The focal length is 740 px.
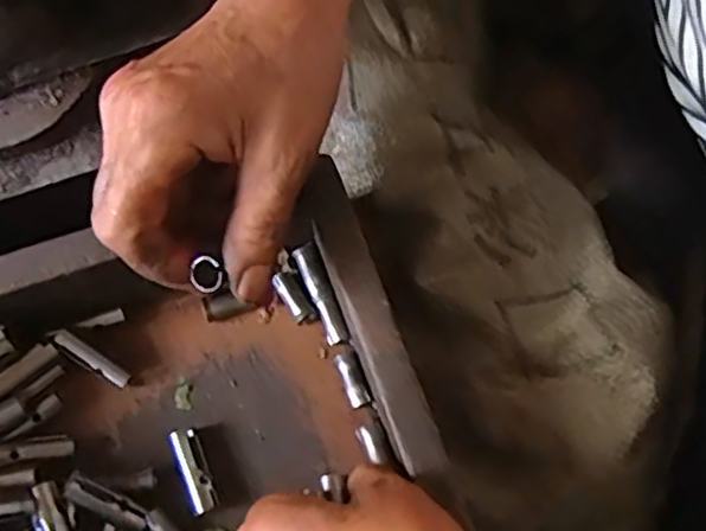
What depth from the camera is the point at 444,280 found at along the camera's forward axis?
357 mm

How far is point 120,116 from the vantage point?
24.4 centimetres

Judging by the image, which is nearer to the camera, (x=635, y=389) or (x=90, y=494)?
(x=90, y=494)

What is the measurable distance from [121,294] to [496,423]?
0.598ft

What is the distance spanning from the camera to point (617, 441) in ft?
1.077

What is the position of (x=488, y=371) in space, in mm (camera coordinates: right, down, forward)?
(63, 49, 343)

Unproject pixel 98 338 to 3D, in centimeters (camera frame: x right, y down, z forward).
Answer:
(-11.7, 3.3, 33.8)

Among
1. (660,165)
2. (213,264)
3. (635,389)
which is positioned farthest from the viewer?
(660,165)

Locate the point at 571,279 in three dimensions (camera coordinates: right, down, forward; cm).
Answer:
(10.6, 0.7, 35.8)

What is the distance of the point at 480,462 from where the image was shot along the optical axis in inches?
13.21

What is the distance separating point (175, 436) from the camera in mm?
321

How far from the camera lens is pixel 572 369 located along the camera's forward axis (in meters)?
0.339

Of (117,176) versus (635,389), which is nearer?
(117,176)

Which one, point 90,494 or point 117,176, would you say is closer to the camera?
point 117,176

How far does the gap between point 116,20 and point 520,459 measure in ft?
0.881

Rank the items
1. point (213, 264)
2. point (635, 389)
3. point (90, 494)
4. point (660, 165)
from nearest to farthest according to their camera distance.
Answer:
1. point (213, 264)
2. point (90, 494)
3. point (635, 389)
4. point (660, 165)

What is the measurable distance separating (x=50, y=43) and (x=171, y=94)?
0.384 feet

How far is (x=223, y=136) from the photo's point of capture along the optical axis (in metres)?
0.251

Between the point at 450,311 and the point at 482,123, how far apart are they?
3.92 inches

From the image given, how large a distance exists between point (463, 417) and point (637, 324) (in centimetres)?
9.3

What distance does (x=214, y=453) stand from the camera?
1.087 feet

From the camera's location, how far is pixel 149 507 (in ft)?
1.046

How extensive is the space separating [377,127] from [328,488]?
0.560 ft
